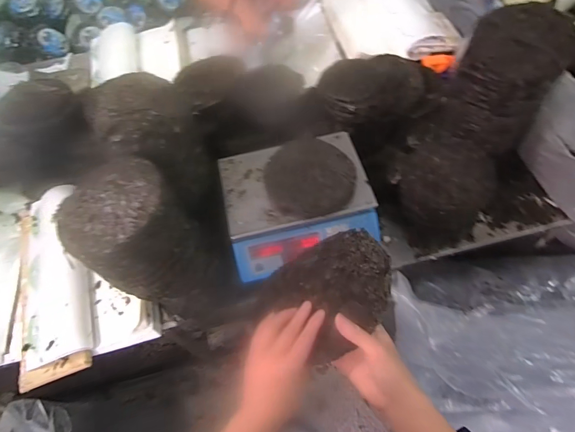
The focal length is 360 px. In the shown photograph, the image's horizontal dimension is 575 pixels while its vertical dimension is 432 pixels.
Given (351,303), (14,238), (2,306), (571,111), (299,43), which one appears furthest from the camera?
(299,43)

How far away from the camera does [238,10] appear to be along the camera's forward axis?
1352 mm

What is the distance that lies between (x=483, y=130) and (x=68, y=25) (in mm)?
2116

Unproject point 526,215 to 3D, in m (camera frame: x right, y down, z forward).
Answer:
(0.644, -0.001, 0.959)

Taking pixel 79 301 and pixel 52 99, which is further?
pixel 52 99

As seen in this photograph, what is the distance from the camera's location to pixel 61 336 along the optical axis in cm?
82.6

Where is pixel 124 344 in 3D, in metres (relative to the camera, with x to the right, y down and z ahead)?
(-0.379, 0.299, 0.830)

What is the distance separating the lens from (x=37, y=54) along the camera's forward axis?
1761 mm

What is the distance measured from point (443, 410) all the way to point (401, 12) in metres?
1.355

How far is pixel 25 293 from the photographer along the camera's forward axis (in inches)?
36.26

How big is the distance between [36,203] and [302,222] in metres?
0.801

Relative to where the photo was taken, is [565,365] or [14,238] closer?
[565,365]

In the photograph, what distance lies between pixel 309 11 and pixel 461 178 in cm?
89.2

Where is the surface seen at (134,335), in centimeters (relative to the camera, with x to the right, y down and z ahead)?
(-35.2, 27.4, 81.7)

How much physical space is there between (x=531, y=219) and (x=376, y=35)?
2.778 feet

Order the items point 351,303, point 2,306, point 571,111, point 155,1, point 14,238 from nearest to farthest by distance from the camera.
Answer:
point 351,303, point 571,111, point 2,306, point 14,238, point 155,1

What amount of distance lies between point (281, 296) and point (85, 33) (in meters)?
1.979

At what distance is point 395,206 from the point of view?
37.26 inches

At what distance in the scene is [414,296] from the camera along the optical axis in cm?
93.8

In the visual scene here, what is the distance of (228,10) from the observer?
1.346 m

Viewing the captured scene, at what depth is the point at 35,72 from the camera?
137.2 cm

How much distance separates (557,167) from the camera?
0.895 m
